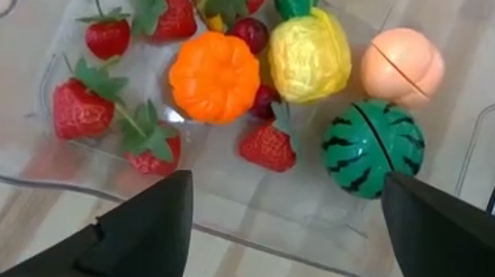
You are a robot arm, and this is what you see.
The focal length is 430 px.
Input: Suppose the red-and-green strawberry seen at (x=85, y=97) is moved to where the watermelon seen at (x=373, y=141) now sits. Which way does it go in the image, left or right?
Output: right
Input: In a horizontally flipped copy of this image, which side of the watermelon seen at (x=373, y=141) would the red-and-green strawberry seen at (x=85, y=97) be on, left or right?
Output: right
